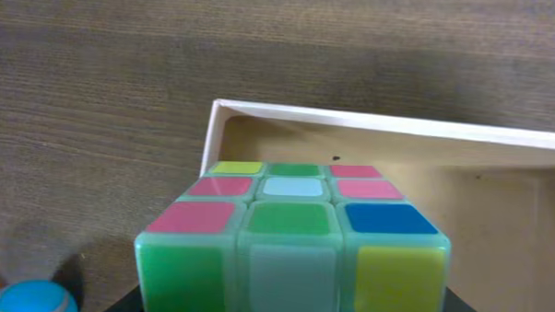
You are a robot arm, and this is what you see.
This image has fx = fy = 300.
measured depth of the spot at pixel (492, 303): 18.5 centimeters
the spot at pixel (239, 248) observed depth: 5.6 centimeters
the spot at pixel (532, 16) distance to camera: 20.6 centimeters
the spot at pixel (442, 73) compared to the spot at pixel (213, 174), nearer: the spot at pixel (213, 174)
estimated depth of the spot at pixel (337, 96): 21.7 centimeters
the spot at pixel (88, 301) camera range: 22.3 centimeters
